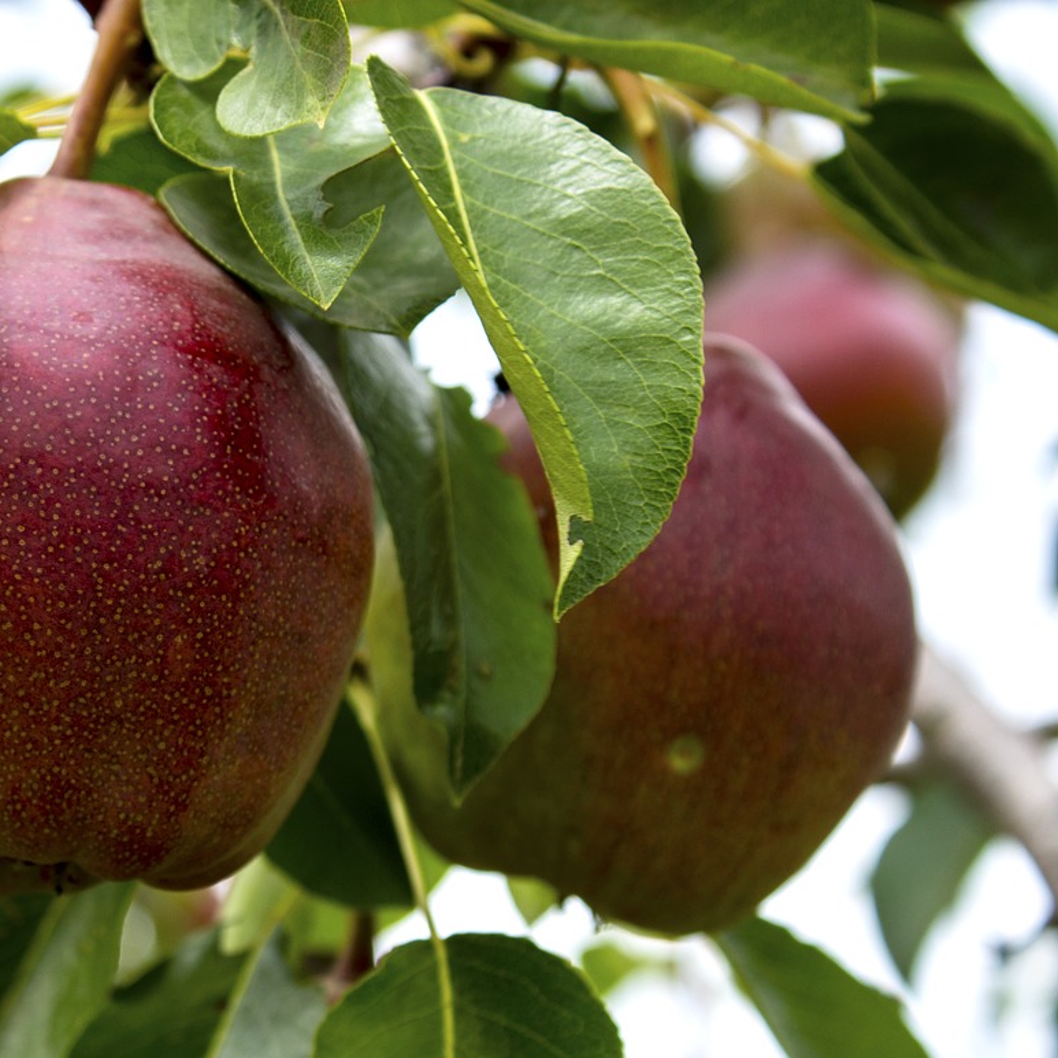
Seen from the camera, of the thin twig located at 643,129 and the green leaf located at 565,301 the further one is the thin twig.
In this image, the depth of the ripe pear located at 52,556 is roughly 287 mm.
